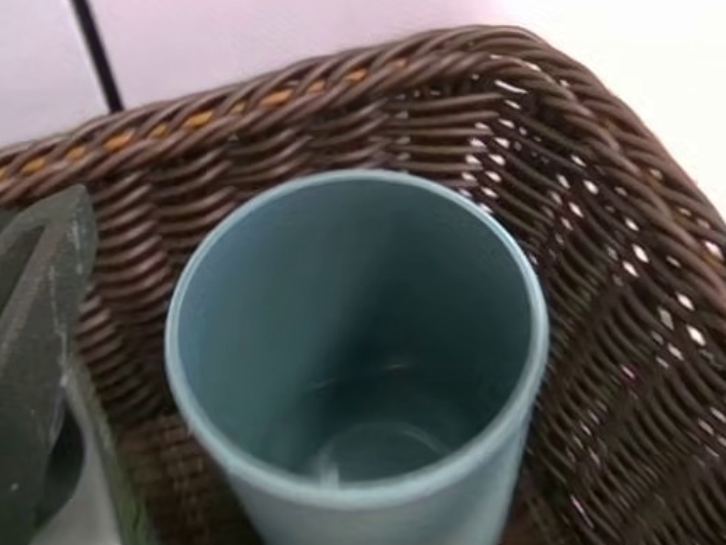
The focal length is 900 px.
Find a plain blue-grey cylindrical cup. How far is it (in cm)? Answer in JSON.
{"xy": [356, 313], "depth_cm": 23.4}
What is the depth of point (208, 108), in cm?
23.0
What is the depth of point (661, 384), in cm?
21.2
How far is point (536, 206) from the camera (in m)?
0.244
